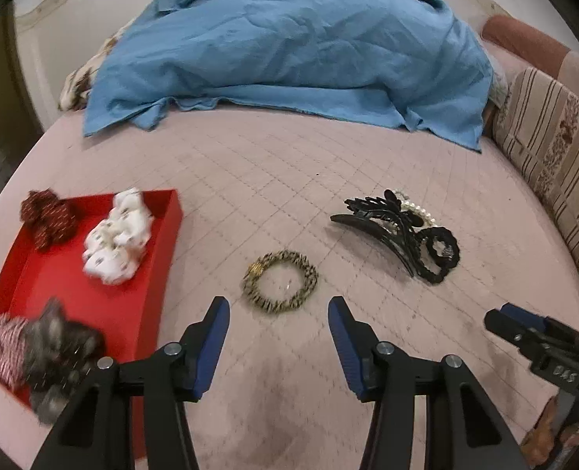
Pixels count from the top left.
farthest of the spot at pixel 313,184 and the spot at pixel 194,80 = the spot at pixel 194,80
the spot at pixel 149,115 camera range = 342 mm
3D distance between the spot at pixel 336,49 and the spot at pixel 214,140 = 297 mm
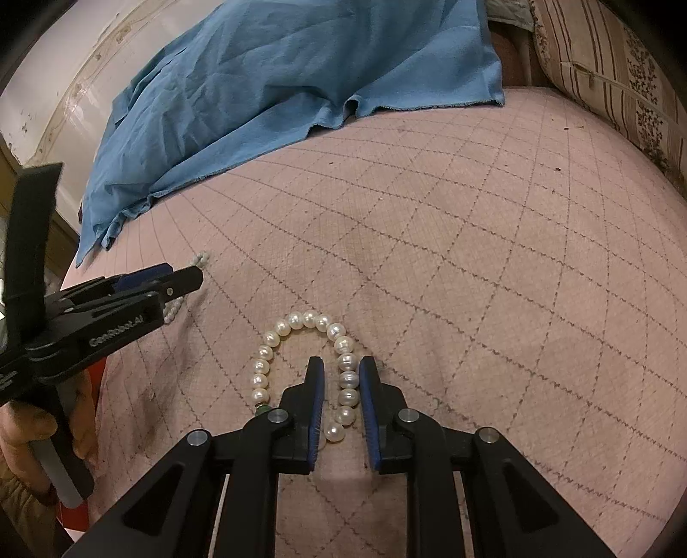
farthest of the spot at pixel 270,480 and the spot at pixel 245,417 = the spot at pixel 245,417
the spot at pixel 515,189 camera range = 147 mm
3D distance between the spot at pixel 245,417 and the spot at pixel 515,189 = 229 mm
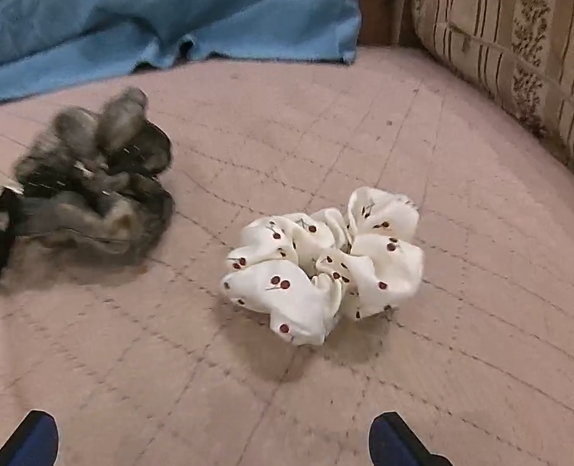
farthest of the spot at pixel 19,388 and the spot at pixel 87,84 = the spot at pixel 87,84
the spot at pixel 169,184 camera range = 242 mm
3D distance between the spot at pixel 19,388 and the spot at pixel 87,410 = 38 mm
